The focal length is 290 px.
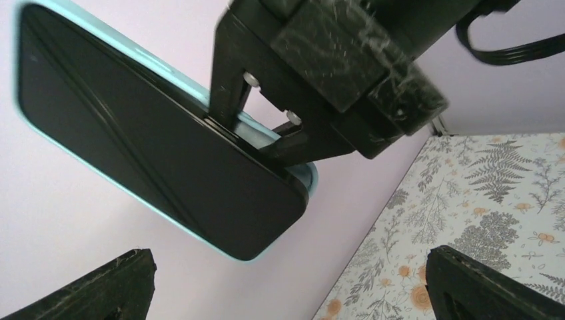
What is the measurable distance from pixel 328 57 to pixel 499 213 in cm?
53.2

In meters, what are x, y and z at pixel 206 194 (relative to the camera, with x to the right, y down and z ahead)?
(-0.038, 0.017, 0.142)

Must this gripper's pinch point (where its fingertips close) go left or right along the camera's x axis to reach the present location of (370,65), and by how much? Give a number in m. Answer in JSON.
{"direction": "right", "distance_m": 0.019}

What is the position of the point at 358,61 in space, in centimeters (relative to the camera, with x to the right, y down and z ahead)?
(1.9, -2.4, 7.1)

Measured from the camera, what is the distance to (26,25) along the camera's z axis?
120 millimetres

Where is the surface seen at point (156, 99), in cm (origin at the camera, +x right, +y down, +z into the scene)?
(-5.4, -2.5, 12.2)

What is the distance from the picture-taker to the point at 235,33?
0.09 meters

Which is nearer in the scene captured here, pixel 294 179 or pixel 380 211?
pixel 294 179

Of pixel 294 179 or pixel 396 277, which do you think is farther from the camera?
pixel 396 277

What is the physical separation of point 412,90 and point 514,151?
610 mm

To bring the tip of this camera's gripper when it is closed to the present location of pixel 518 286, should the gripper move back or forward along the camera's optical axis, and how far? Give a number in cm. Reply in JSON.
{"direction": "back", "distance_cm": 3.2}

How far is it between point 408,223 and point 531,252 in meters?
0.19

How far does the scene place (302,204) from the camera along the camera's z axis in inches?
5.15

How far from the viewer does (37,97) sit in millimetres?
138

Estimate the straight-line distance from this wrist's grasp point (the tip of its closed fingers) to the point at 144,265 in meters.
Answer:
0.05

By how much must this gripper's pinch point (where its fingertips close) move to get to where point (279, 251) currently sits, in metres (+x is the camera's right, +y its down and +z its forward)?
(-0.009, 0.125, 0.404)

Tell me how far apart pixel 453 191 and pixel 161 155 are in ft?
1.86

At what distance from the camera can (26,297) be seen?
0.33 metres

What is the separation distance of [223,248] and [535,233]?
47.5cm

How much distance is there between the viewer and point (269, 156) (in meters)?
0.13

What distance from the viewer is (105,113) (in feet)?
0.43

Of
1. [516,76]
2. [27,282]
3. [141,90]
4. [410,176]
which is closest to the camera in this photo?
[141,90]

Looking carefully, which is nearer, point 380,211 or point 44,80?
point 44,80

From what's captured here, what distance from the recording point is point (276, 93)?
0.10 m

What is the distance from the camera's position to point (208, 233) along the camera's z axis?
0.16 m

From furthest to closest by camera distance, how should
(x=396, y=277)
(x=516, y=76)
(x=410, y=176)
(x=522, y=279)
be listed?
(x=410, y=176)
(x=516, y=76)
(x=396, y=277)
(x=522, y=279)

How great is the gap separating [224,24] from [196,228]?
0.352 feet
